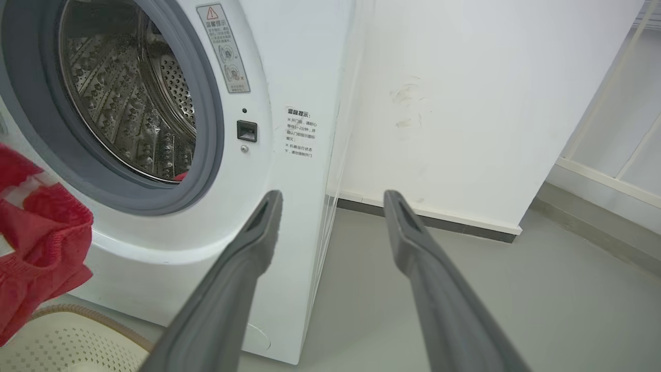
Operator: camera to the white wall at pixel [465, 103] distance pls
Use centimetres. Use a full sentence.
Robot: The white wall at pixel [465, 103] has a depth from the camera of 78.1 centimetres.
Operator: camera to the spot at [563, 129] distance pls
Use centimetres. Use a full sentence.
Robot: The spot at [563, 129] has a depth from the camera of 76.7 centimetres.
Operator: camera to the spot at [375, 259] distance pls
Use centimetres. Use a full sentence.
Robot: The spot at [375, 259] has a depth from the camera of 81.0 centimetres.
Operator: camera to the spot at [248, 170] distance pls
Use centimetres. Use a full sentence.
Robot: The spot at [248, 170] has a depth from the camera of 31.2 centimetres.
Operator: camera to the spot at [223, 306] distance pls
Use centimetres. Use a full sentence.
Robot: The spot at [223, 306] has a depth from the camera of 6.3 centimetres.
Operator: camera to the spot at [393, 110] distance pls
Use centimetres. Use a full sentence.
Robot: The spot at [393, 110] has a depth from the camera of 82.6 centimetres.
